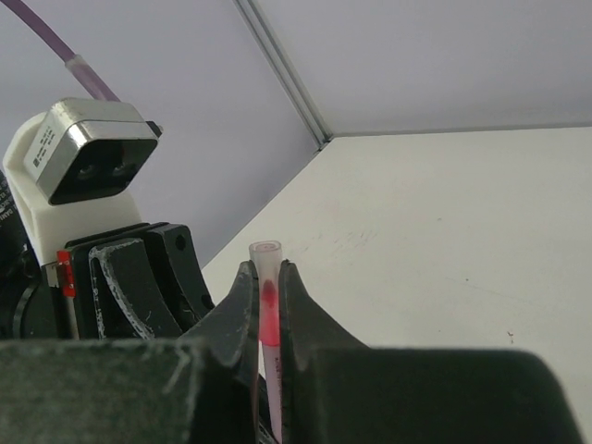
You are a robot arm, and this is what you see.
**please estimate depth for the spot at [481, 137]
[metres] Leave out the unit.**
0.56

**Give an estimate of the distance between the spot at [385, 120] and the spot at [481, 137]. [metres] Leave out the unit.**
0.20

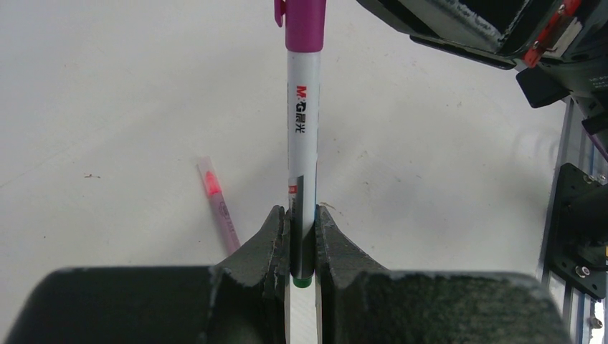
**please estimate depth for the spot at [505, 242]
[metres] Leave out the unit.**
0.36

**Give an estimate of the distance between the spot at [505, 242] and the spot at [81, 297]. [metres] Leave out the unit.**
0.42

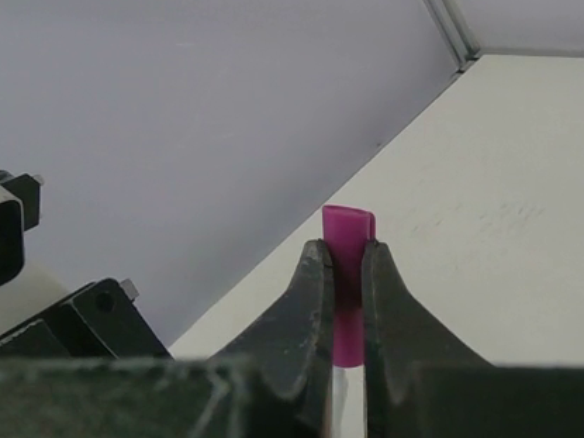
**please estimate depth for the spot at [438, 24]
[metres] Leave out the unit.**
0.85

**Give an estimate of the distance between the spot at [185, 120] and the spot at [438, 24]. [metres] Leave out the unit.**
0.39

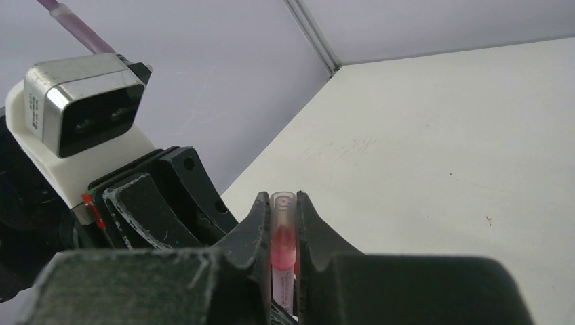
**please estimate depth for the spot at [24, 160]
[metres] Leave out the unit.**
0.17

**Give an estimate of the distance between the spot at [490, 118] and the spot at [24, 160]. [metres] Leave out the unit.**
0.45

